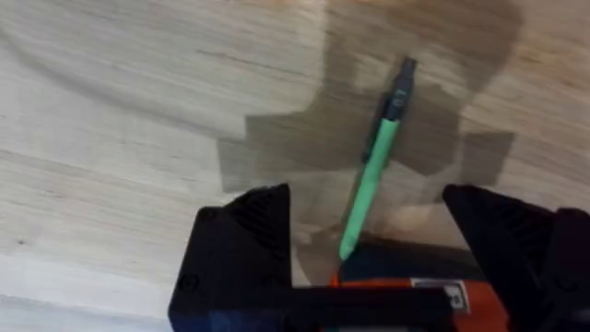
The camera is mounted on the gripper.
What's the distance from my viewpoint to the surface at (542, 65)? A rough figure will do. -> 18 cm
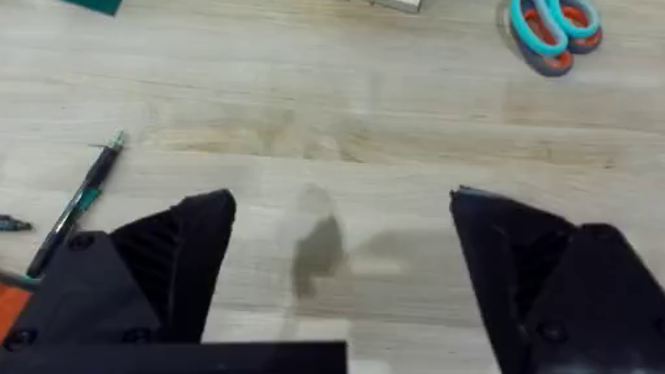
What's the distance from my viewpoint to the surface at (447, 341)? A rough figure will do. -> 40 cm
